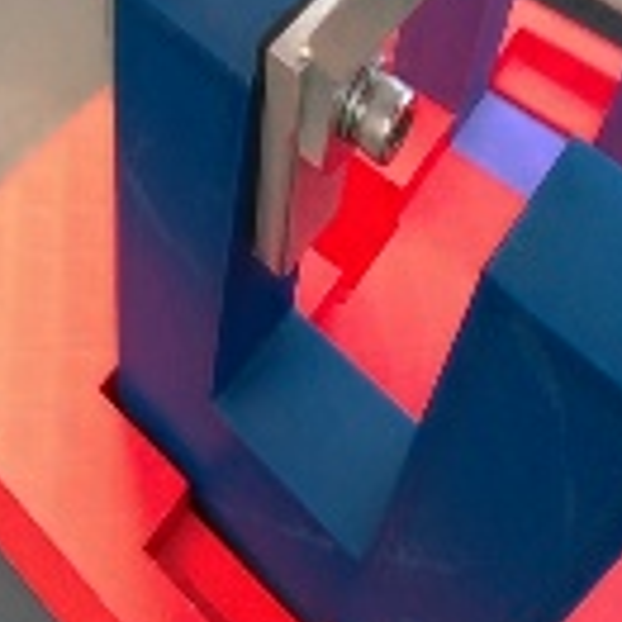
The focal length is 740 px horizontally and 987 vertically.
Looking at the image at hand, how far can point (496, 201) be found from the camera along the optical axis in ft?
0.83

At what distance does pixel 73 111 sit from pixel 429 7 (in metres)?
0.16

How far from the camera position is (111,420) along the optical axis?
0.599 ft

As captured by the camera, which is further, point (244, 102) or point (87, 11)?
point (87, 11)

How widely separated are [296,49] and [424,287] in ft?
0.41

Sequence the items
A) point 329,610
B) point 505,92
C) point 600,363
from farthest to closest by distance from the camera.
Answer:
point 505,92 → point 329,610 → point 600,363

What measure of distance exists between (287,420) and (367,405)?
0.02m

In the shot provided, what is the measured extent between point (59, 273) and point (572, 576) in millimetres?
143

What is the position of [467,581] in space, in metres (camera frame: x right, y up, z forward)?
(0.027, -0.035, 0.135)

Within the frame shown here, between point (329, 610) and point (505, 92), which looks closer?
point (329, 610)

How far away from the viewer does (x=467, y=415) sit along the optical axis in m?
0.12

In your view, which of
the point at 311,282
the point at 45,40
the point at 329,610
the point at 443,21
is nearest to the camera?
the point at 329,610

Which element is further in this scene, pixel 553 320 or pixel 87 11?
pixel 87 11

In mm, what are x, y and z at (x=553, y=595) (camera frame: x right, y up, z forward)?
(37, -33, 123)

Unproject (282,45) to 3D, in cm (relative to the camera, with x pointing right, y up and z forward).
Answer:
(-0.5, 3.1, 11.5)

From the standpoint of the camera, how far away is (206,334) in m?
0.15

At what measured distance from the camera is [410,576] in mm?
143

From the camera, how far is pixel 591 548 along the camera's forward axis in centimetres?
11.4

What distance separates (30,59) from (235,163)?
0.24 metres

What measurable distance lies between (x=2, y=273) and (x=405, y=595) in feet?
0.42

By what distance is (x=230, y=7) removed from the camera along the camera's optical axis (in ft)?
0.41

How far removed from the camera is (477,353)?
0.11 m

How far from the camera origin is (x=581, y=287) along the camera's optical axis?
0.352 ft
